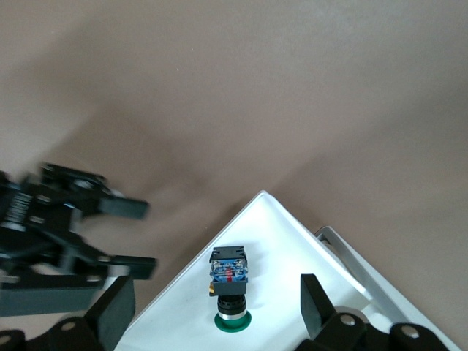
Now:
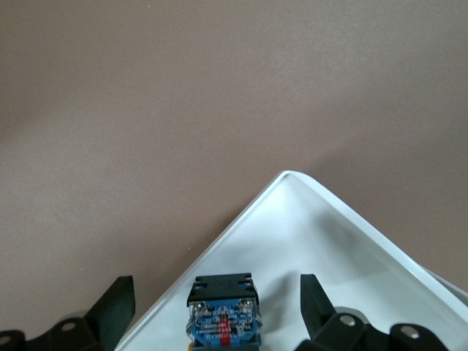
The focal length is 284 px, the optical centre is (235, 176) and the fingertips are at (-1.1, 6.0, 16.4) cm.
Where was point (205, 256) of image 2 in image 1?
[217, 238]
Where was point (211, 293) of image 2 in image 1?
[222, 256]
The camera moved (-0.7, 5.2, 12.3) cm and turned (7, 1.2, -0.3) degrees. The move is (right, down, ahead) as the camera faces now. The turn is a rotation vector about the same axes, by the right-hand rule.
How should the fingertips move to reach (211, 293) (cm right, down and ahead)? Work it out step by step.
Match in image 1: (222, 256)
Lens distortion: small
Without the rotation = (222, 256) rotated by (-7, -1.2, 0.3) degrees = (215, 295)
Disparity in x = 215 - 211 = 4 px, too small to triangulate
Depth by eye: about 14.3 cm
Right of the camera = (x - centre x) * depth / focal length = (211 - 235) * 14.3 / 284 = -1.2 cm
Down from the camera = (y - centre y) * depth / focal length = (293 - 176) * 14.3 / 284 = 5.9 cm
Offset = (right, down, depth) - fingertips = (-1.2, 5.9, 14.3) - (-1.1, 6.0, 16.4) = (-0.1, -0.1, -2.1) cm
Between the fingers? yes
